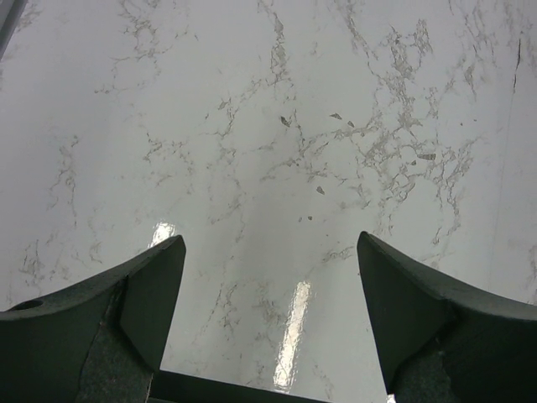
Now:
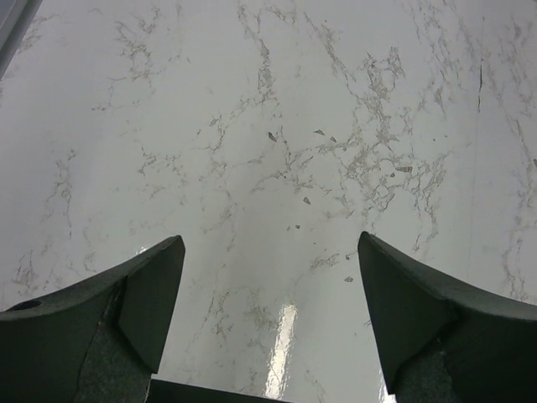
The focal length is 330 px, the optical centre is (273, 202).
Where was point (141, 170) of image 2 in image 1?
[146, 157]
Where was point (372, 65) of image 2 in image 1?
[396, 41]
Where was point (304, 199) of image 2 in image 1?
[318, 188]
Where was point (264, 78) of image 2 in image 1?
[278, 56]
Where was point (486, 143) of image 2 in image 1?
[519, 128]
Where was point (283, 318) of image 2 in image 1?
[292, 312]
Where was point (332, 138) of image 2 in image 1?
[350, 123]
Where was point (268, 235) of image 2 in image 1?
[278, 226]
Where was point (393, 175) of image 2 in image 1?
[414, 162]
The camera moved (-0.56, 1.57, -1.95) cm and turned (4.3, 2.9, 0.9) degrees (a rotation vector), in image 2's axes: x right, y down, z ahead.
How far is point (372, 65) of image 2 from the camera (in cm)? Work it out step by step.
In image 1: (396, 41)
Lens distortion: small
Corrected for the turn = (396, 41) rotated by (-4.3, -2.9, -0.9) degrees = (371, 71)
Disparity in y = 71 − 65 = 6 px, too small to triangulate
Depth by eye ≈ 45.9 cm
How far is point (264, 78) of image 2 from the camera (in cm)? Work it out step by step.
In image 1: (278, 56)
Lens distortion: small
Corrected for the turn = (278, 56) rotated by (-4.3, -2.9, -0.9) degrees = (259, 85)
Disparity in y = 85 − 78 = 7 px, too small to triangulate
Depth by eye ≈ 41.1 cm
